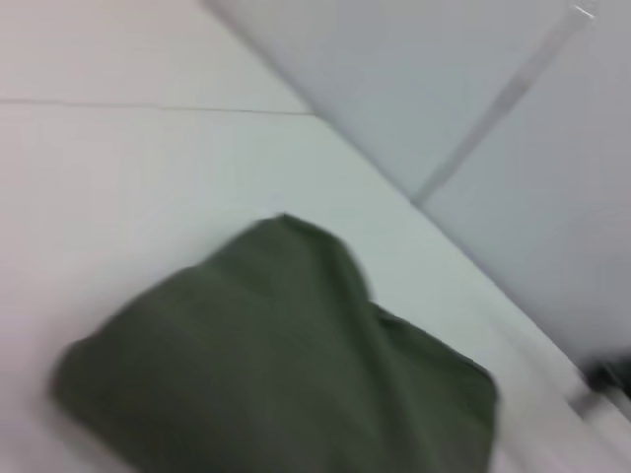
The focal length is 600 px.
[INFO] viewer distance to the surface at (x=564, y=365) (m): 0.707
[INFO] depth at the surface at (x=152, y=452) (m): 0.269
[INFO] the surface at (x=372, y=56) behind the surface at (x=396, y=233) (depth) (m): 0.104
[INFO] depth diff the surface at (x=148, y=62) - the surface at (x=99, y=452) (m): 0.343
[INFO] the surface at (x=474, y=112) camera range (m): 0.745
